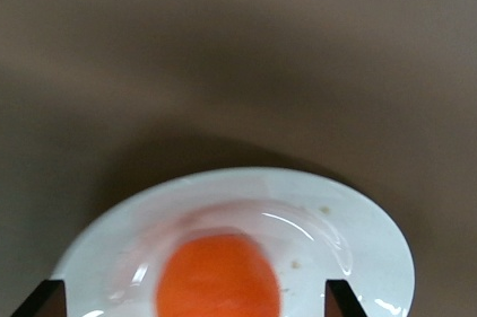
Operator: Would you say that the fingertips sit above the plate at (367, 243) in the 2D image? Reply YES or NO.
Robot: NO
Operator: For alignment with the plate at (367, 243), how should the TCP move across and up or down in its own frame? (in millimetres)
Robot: 100 to the right and 22 down
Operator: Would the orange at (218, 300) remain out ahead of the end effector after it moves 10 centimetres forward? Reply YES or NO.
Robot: NO
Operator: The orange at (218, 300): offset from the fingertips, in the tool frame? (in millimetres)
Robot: 7 to the right, 43 down and 75 forward
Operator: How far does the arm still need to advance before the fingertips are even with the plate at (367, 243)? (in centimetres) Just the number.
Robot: 10.8
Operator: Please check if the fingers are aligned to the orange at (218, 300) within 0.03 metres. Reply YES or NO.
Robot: NO
